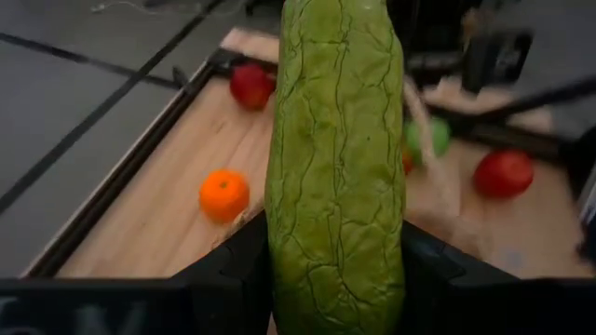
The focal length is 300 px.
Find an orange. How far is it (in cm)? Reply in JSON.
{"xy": [224, 194], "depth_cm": 41.8}
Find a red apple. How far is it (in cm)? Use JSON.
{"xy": [251, 83], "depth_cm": 55.6}
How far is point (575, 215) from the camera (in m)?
0.518
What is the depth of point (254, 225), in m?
0.085
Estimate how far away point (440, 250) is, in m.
0.071
